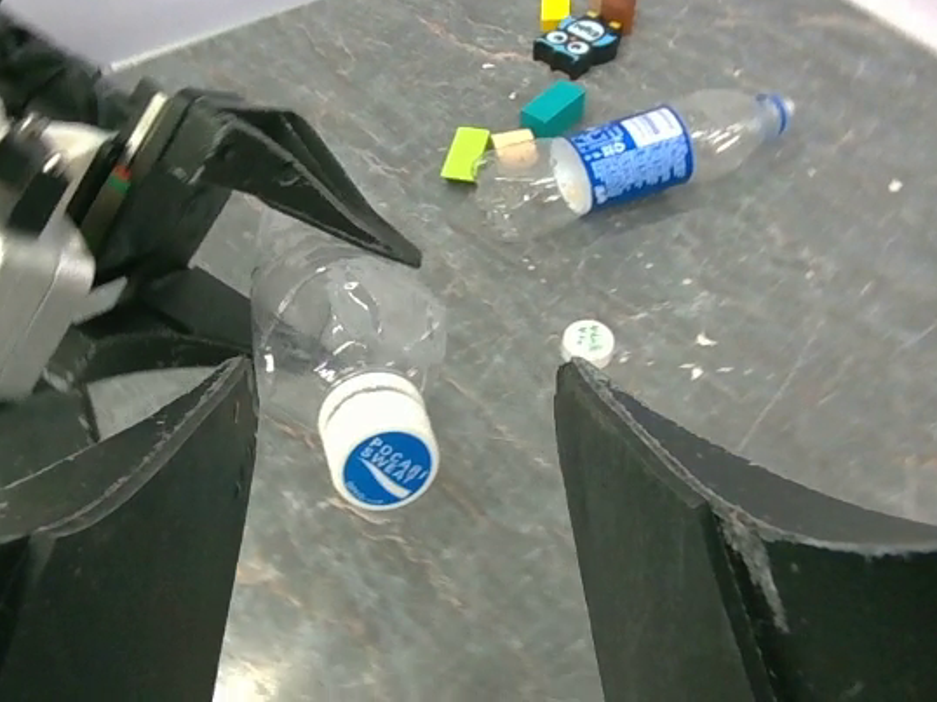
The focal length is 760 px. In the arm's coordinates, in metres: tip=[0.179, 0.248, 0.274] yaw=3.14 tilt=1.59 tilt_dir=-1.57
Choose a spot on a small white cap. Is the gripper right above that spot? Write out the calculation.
Small white cap: pixel (584, 337)
Spot straight below the gripper: (415, 511)
Gap right in the picture ≈ 0.098 m
Gap up in the picture ≈ 0.185 m
Picture right, in the arm's axes = (cos(yaw), sin(yaw)) = (cos(3.14), sin(3.14)) = (-1.000, 0.002)
Picture up, in the arm's axes = (-sin(yaw), cos(yaw)) = (-0.002, -1.000)
Move = gap right · picture right + gap up · picture up = 0.098 · (-1.000, 0.002) + 0.185 · (-0.002, -1.000) = (-0.098, -0.185) m
Target = tip + move = (0.179, 0.248) + (-0.098, -0.185) = (0.081, 0.063) m
Length of the move = √((-0.098)² + (-0.185)²) = 0.209 m
Lined up (within 0.02 m)? 0.209 ≥ 0.02, so no
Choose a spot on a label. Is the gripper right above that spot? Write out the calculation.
Label: pixel (636, 152)
Spot straight below the gripper: (415, 511)
Gap right in the picture ≈ 0.142 m
Gap up in the picture ≈ 0.298 m
Picture right, in the arm's axes = (cos(yaw), sin(yaw)) = (cos(3.14), sin(3.14)) = (-1.000, 0.002)
Picture up, in the arm's axes = (-sin(yaw), cos(yaw)) = (-0.002, -1.000)
Move = gap right · picture right + gap up · picture up = 0.142 · (-1.000, 0.002) + 0.298 · (-0.002, -1.000) = (-0.143, -0.298) m
Target = tip + move = (0.179, 0.248) + (-0.143, -0.298) = (0.036, -0.050) m
Length of the move = √((-0.143)² + (-0.298)²) = 0.331 m
Lined up (within 0.02 m)? 0.331 ≥ 0.02, so no
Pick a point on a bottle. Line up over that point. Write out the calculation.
Bottle: pixel (549, 180)
Spot straight below the gripper: (415, 511)
Gap right in the picture ≈ 0.087 m
Gap up in the picture ≈ 0.295 m
Picture right, in the arm's axes = (cos(yaw), sin(yaw)) = (cos(3.14), sin(3.14)) = (-1.000, 0.002)
Picture up, in the arm's axes = (-sin(yaw), cos(yaw)) = (-0.002, -1.000)
Move = gap right · picture right + gap up · picture up = 0.087 · (-1.000, 0.002) + 0.295 · (-0.002, -1.000) = (-0.088, -0.295) m
Target = tip + move = (0.179, 0.248) + (-0.088, -0.295) = (0.091, -0.047) m
Length of the move = √((-0.088)² + (-0.295)²) = 0.308 m
Already lined up (within 0.02 m)? 0.308 ≥ 0.02, so no
